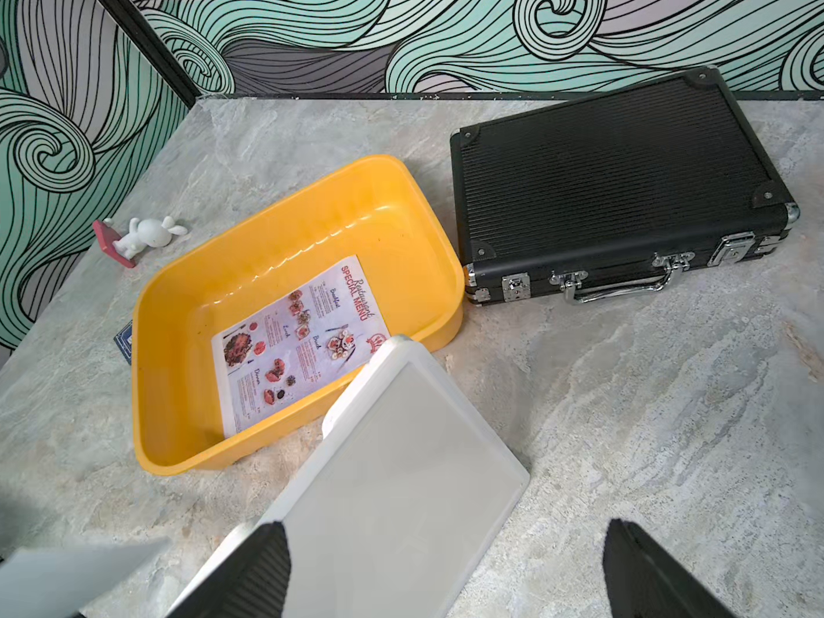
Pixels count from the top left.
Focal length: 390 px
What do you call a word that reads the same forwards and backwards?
A palindrome

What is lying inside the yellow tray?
A printed menu with pictures of food is lying in the yellow tray.

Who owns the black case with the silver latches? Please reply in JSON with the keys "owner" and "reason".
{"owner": null, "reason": "The photo doesn't show who owns the case, so I can't tell."}

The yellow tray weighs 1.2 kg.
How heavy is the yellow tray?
The yellow tray weighs 1.2 kg.

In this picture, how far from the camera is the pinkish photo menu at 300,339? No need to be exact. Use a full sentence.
The camera sees the pinkish photo menu at 300,339 at a depth of 462 mm.

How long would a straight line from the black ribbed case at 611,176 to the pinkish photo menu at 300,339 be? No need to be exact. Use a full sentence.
Measured point to point, the black ribbed case at 611,176 and the pinkish photo menu at 300,339 are 374 mm apart.

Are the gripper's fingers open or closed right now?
The gripper is open, with its two dark fingers well apart.

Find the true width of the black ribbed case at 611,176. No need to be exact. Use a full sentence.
The span of the black ribbed case at 611,176 from edge to edge is 293 mm.

